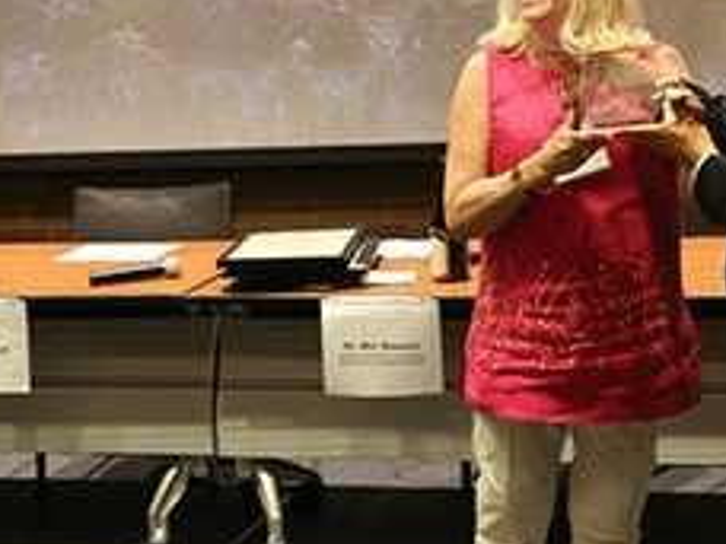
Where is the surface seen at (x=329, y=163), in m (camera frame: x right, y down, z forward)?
(-0.12, -0.40, 7.57)

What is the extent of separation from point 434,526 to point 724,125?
1.97 m

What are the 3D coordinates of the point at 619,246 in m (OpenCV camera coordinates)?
(0.39, -0.04, 3.21)

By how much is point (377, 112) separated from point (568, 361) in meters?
4.44

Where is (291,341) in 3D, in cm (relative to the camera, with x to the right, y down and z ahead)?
(-15, 15, 445)

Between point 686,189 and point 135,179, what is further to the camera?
point 135,179

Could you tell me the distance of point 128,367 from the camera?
14.9 feet

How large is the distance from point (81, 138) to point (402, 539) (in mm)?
3469

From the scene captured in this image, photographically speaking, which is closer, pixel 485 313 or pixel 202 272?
pixel 485 313

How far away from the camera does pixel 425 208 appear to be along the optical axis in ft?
24.9

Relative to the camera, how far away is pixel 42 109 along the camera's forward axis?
784 cm

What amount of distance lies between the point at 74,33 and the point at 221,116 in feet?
2.13

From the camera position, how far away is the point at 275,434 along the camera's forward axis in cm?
449

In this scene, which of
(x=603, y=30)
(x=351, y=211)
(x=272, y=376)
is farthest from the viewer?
(x=351, y=211)

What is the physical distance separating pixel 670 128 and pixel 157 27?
16.2 feet

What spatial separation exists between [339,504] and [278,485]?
0.42 m

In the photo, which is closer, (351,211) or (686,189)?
(686,189)

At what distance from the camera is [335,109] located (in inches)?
299

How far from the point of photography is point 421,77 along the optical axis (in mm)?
7522

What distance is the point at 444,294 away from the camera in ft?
14.2

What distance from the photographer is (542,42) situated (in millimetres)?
3211

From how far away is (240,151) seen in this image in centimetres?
768

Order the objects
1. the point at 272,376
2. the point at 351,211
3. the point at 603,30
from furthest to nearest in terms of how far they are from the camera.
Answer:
the point at 351,211, the point at 272,376, the point at 603,30
